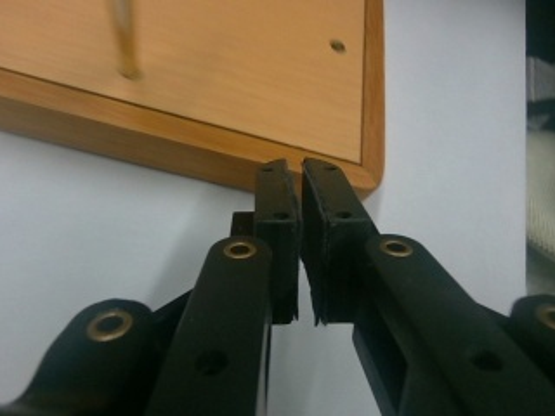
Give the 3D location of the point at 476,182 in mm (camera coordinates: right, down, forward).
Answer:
(91, -12, 174)

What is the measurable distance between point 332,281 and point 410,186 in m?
0.10

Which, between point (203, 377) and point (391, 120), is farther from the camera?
point (391, 120)

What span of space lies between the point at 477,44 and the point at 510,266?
0.466ft

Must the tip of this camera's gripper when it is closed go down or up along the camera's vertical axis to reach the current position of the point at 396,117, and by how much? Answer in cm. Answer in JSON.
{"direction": "up", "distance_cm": 3.9}

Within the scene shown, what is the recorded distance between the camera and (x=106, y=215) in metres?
0.12

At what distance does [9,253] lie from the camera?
0.11 m

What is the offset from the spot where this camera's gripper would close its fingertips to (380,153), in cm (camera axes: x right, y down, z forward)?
(3.5, -1.5, 2.9)

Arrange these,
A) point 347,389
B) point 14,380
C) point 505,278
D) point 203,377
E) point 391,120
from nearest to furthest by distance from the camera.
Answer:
1. point 203,377
2. point 14,380
3. point 347,389
4. point 505,278
5. point 391,120

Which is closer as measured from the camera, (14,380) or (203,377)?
(203,377)

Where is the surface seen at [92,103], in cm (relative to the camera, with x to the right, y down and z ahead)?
(-6.0, -3.4, 12.1)

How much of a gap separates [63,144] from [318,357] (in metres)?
0.11

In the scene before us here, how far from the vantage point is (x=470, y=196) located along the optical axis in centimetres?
16.9

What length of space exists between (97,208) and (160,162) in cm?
2.6

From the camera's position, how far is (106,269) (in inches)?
4.51

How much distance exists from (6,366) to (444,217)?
0.524ft

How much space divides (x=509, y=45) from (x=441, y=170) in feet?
0.41

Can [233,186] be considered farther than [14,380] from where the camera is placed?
Yes

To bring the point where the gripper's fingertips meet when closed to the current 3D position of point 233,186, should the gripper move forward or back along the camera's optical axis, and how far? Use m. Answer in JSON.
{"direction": "forward", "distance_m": 0.025}

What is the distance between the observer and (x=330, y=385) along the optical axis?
0.12 metres

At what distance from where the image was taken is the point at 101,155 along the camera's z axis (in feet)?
0.43

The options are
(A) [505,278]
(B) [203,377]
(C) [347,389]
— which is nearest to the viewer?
(B) [203,377]

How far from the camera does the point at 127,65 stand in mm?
126

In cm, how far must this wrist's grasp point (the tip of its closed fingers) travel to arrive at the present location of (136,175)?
5.8

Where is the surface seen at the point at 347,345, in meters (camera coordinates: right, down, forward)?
(0.023, 0.045, 0.124)

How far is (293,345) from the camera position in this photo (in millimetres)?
119

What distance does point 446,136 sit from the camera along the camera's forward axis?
0.598ft
